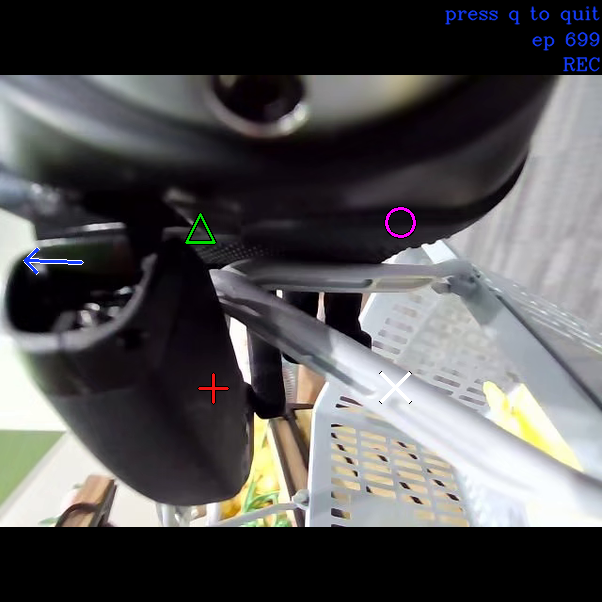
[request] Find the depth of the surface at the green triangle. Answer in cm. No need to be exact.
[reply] It's about 6 centimeters away.
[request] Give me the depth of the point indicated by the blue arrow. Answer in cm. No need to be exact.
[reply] It's about 5 centimeters away.
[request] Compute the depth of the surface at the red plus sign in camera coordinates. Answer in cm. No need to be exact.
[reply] Depth: 6 centimeters.
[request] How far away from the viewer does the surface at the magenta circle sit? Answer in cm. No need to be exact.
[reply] 6 centimeters or so.
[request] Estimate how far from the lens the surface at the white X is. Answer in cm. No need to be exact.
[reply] 8 centimeters from the camera.
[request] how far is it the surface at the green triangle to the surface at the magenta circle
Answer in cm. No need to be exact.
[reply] About 4 centimeters, straight-line.
